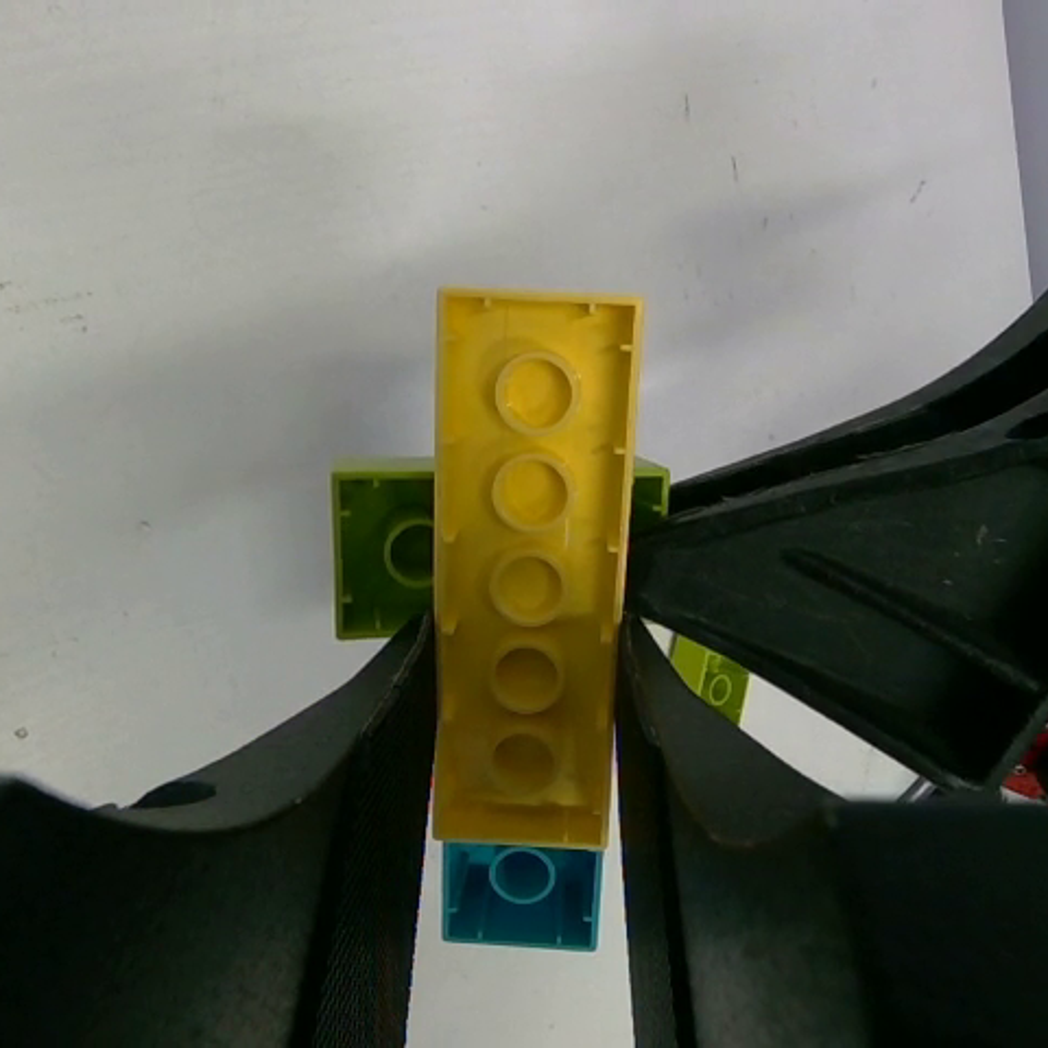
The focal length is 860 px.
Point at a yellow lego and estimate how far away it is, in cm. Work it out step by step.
Pixel: (538, 370)
Opposite edges: (526, 843), (541, 293)
Apparent span = sqrt((541 - 526)^2 + (843 - 293)^2) = 550 px
Real span ≈ 8.8 cm
Distance from the camera = focal length * real span / apparent span = 860 * 8.8 / 550 = 13.8 cm
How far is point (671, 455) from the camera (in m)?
0.36
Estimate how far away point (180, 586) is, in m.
0.25
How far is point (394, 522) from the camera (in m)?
0.14
